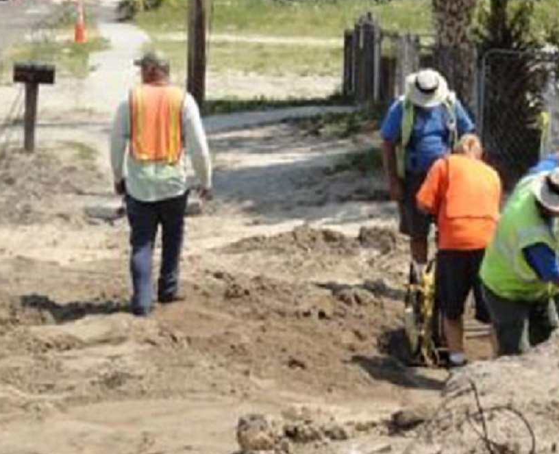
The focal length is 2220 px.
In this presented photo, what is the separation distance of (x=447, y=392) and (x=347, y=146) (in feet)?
45.3

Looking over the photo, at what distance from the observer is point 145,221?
15.2 meters

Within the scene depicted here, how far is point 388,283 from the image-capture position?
16922mm

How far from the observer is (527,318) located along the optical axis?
13.5 meters

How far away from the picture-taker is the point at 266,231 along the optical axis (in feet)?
64.9

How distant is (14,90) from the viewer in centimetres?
3674

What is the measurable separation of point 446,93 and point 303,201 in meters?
5.91

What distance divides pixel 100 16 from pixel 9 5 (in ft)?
30.9

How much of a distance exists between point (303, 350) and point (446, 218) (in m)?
1.28

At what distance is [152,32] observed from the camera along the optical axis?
54.7 metres

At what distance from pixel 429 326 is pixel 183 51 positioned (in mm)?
30982

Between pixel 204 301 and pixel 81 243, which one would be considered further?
pixel 81 243

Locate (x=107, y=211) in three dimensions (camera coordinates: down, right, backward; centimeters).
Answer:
(-15, -162, -2090)

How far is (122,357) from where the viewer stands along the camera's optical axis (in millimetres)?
13909

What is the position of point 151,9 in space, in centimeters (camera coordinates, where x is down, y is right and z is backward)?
(-625, -366, -6377)

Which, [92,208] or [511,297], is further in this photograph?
[92,208]

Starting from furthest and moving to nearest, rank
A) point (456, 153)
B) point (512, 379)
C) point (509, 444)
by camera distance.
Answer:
point (456, 153) > point (512, 379) > point (509, 444)

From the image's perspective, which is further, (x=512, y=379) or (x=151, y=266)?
(x=151, y=266)

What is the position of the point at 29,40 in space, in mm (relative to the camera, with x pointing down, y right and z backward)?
(-4268, -5695, -50809)

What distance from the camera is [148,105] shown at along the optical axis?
1517cm

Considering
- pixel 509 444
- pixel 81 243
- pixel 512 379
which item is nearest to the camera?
pixel 509 444

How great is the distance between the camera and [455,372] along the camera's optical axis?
13267 mm

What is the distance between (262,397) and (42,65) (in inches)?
535
